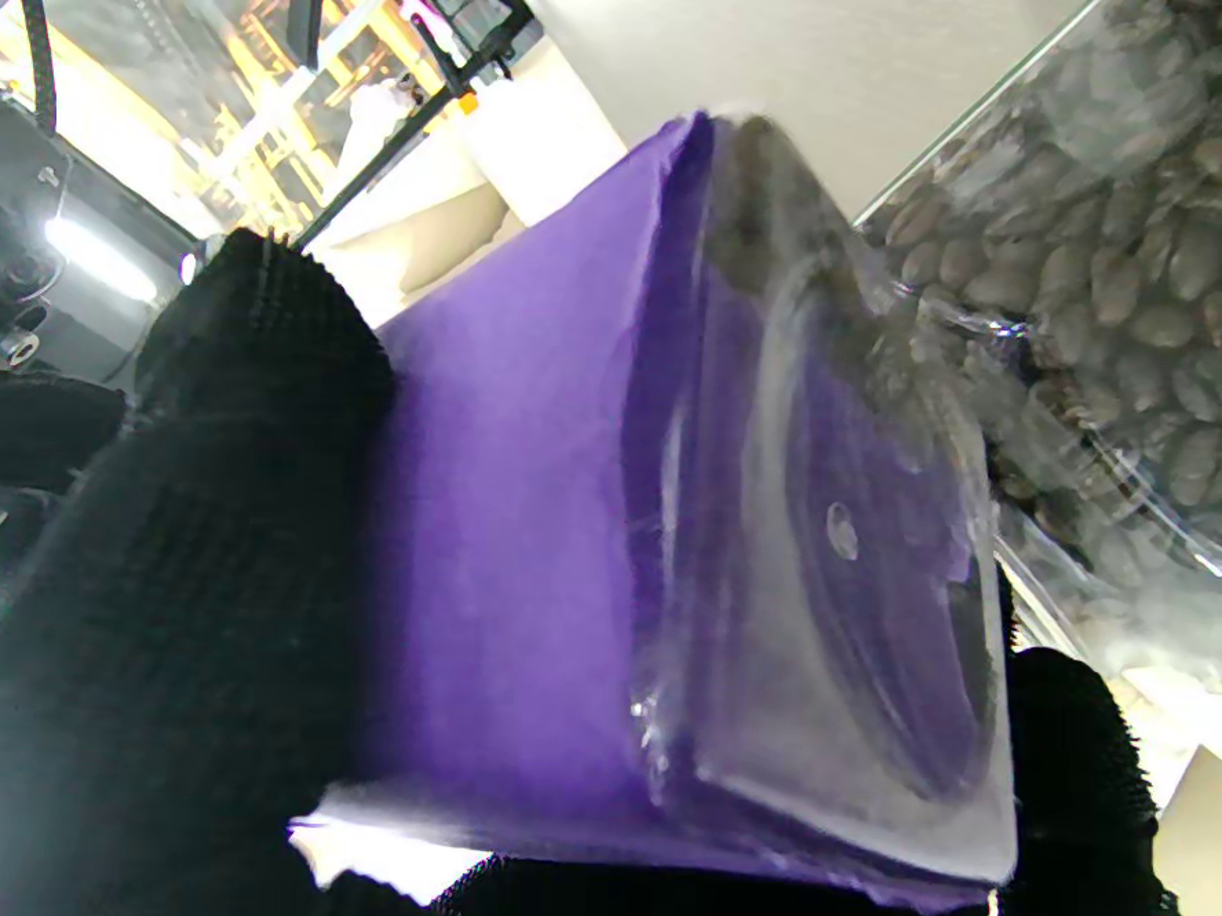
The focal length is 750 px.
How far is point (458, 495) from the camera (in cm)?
6.6
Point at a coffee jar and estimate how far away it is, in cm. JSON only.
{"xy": [542, 551], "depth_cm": 5.9}
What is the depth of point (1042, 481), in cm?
11.6
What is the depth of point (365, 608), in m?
0.067
